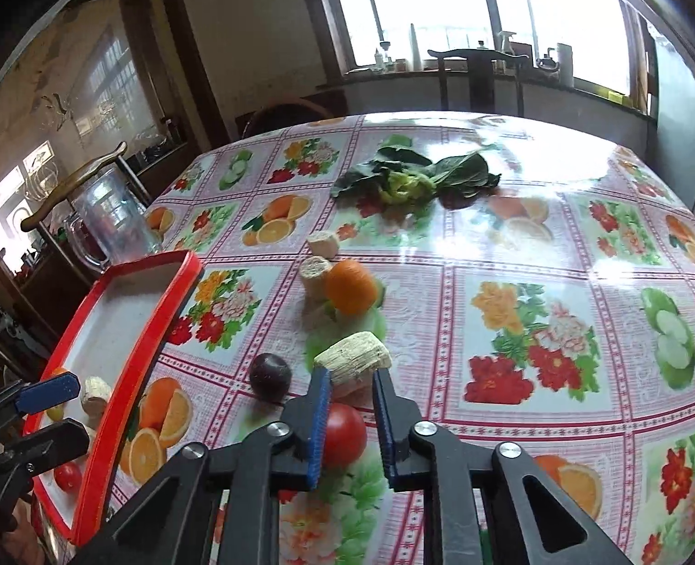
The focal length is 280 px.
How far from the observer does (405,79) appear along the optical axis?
113.2cm

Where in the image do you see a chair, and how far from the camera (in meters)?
(479, 79), 0.917 meters

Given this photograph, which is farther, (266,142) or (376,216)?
(266,142)

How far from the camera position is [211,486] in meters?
0.057

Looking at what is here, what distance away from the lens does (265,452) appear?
6.5 cm

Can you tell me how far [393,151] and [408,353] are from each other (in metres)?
0.237

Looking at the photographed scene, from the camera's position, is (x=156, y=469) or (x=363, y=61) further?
(x=363, y=61)

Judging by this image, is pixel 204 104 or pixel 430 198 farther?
pixel 204 104

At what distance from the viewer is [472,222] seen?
0.749 ft

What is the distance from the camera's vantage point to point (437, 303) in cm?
17.9

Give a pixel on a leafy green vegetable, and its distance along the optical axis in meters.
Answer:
(410, 177), 0.244 meters

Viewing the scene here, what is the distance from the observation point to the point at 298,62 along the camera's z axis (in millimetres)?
1227

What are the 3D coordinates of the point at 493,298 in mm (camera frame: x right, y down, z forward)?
(98, 9, 171)

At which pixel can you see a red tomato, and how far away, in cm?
(344,434), 11.0 cm

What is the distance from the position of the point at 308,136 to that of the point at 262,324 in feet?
1.043

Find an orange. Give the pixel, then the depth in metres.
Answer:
(351, 287), 0.170 metres

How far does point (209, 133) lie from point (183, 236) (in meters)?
1.590

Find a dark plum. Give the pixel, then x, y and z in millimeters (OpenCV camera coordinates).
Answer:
[271,377], at (-42, 51, 144)

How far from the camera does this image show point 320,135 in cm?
38.1

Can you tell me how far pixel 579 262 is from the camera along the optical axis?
0.559 feet

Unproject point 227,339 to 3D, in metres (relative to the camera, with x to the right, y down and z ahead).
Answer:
(-0.090, 0.042, 0.195)
